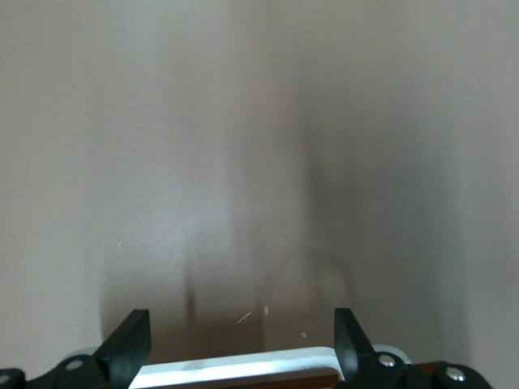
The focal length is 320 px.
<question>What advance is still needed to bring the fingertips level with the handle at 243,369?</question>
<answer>around 0.037 metres</answer>
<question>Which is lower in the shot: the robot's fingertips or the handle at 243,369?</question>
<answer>the handle at 243,369</answer>
